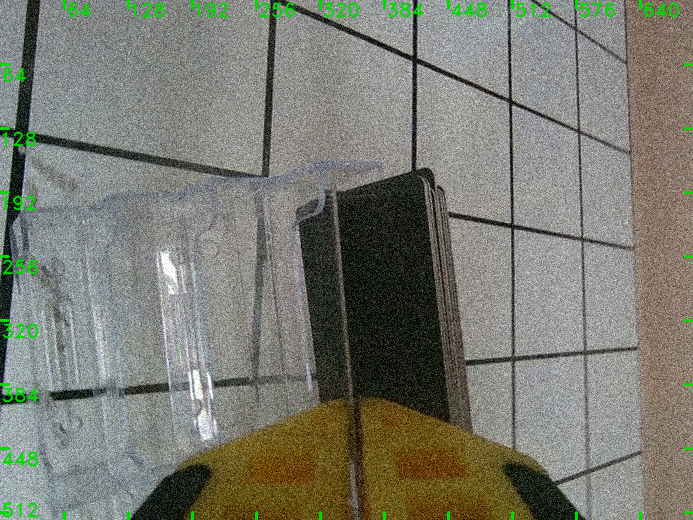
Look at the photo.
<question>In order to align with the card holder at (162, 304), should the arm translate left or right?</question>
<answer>left</answer>
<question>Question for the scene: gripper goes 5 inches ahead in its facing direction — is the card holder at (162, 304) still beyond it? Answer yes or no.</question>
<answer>No.</answer>
